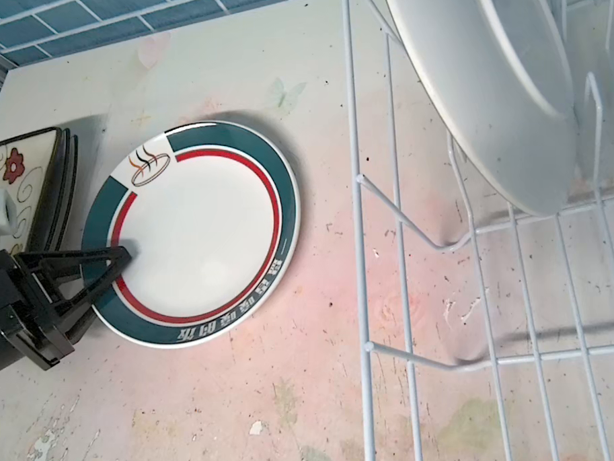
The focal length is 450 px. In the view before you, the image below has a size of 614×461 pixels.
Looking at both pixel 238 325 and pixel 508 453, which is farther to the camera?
pixel 238 325

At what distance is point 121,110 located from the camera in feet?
1.95

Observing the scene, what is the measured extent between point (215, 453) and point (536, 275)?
0.28 meters

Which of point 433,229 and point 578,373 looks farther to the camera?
point 433,229

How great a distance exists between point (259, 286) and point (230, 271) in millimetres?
41

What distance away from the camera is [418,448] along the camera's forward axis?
0.24 meters

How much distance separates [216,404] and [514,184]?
0.947 feet

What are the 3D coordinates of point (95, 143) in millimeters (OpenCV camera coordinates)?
(-254, -96, 597)

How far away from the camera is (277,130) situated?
1.491 feet

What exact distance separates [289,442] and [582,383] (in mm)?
207

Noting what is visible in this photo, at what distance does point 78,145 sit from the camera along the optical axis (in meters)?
0.57

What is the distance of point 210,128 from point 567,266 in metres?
0.34

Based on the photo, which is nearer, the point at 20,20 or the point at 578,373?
the point at 578,373

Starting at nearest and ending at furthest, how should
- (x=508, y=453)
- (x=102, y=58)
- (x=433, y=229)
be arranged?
(x=508, y=453) < (x=433, y=229) < (x=102, y=58)

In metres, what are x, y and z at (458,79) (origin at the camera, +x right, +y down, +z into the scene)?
(0.065, -0.059, 0.191)

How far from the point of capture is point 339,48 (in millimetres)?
454

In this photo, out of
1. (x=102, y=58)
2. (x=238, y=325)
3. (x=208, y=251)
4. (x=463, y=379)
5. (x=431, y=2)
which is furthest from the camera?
(x=102, y=58)

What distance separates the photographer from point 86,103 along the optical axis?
64.1 cm

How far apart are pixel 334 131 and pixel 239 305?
168mm

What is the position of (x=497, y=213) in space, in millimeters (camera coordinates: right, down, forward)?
(140, -11, 318)

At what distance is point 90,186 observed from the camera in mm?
573

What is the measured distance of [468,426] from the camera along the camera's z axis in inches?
10.93

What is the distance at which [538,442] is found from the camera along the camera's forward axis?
255 millimetres
